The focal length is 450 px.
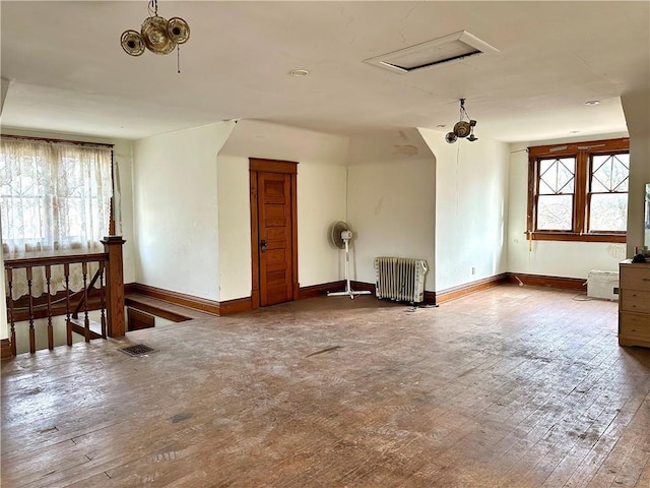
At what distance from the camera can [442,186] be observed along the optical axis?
21.9 ft

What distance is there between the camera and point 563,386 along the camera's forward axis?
3580 millimetres

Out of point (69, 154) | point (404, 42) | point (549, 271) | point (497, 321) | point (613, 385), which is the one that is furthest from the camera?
point (549, 271)

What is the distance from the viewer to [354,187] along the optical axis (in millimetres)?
7613

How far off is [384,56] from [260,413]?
8.84 feet

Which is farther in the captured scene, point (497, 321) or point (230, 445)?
point (497, 321)

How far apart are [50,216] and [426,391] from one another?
231 inches

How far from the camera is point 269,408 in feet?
10.6

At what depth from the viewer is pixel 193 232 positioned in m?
6.34

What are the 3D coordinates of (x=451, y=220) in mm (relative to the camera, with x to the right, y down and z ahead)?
(1966, -371, 6930)

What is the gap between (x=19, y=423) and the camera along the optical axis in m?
3.02

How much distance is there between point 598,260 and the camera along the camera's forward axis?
7477mm

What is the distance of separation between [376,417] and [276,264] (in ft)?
12.7

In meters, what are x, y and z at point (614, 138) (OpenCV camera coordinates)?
(4.67, -1.69, 7.18)

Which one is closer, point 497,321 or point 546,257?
point 497,321

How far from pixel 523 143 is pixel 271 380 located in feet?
21.9

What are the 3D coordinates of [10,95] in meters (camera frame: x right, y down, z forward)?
(-3.03, -1.44, 4.30)

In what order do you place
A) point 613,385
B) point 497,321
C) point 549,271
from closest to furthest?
point 613,385
point 497,321
point 549,271

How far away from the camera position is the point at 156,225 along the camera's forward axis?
7.07 metres

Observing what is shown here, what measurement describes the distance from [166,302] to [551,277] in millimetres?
6640

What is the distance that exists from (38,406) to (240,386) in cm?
146

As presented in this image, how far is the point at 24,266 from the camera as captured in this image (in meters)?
4.45

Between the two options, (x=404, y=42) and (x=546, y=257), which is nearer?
(x=404, y=42)
